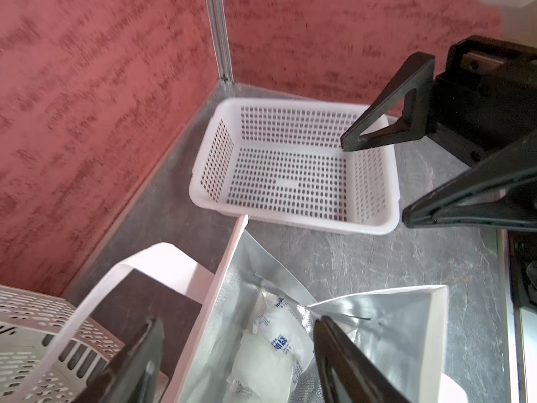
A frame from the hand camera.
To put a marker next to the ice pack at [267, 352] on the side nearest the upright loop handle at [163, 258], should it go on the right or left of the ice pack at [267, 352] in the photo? Left.
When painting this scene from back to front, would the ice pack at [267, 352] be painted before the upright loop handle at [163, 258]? Yes.
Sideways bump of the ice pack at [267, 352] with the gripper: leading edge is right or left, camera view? Right.
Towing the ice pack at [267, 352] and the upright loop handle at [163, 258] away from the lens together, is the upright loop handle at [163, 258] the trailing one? Yes.
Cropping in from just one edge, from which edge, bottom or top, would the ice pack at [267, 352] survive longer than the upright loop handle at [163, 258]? Top.
